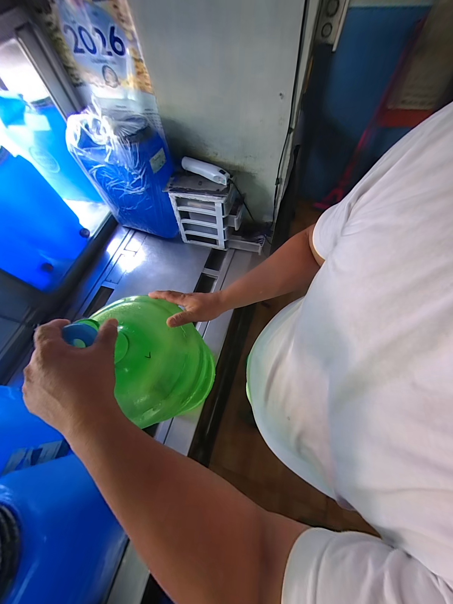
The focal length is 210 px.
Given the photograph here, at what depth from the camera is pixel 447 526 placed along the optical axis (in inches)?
4.80

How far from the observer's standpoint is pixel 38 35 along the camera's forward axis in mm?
603

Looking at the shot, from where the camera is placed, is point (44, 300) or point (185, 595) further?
point (44, 300)

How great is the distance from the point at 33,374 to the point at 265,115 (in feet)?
2.623

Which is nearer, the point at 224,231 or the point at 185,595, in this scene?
the point at 185,595

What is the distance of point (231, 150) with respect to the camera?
0.742m

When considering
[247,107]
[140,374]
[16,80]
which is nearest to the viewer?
[140,374]

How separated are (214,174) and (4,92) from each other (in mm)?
977

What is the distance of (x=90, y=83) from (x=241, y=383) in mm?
1543

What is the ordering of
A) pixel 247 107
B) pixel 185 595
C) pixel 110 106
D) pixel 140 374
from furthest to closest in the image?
pixel 110 106 > pixel 247 107 > pixel 140 374 > pixel 185 595

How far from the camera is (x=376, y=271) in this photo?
0.612ft

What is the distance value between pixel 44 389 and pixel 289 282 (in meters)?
0.386

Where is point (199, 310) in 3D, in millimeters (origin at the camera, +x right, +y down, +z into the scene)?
(-49, 16, 392)

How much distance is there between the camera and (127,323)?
38.1 centimetres

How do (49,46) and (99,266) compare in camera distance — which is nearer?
(49,46)

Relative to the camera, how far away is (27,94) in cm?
86.4

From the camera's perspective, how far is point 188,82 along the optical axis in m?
0.585

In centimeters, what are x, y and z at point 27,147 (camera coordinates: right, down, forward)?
(-85.5, -66.3, 91.2)

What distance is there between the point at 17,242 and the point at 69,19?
69.6 centimetres

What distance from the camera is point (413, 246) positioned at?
16.5 cm

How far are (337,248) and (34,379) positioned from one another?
351 millimetres

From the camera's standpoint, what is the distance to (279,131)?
65.1cm

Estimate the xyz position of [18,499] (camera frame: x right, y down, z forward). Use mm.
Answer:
(-290, 276, 296)
